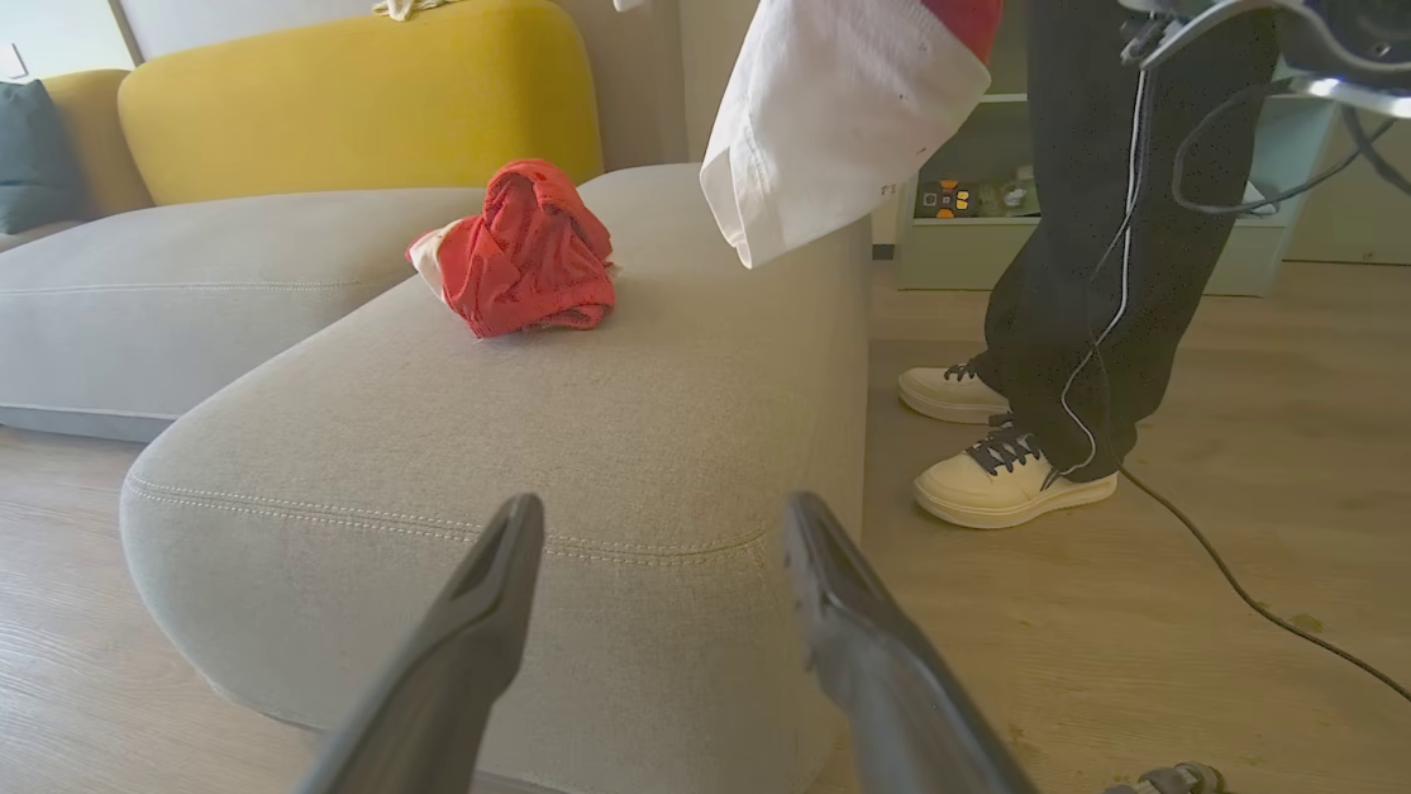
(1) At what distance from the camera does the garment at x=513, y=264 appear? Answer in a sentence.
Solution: The garment at x=513, y=264 lies at roughly 47 centimetres from the camera.
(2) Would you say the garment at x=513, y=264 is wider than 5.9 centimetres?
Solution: Yes
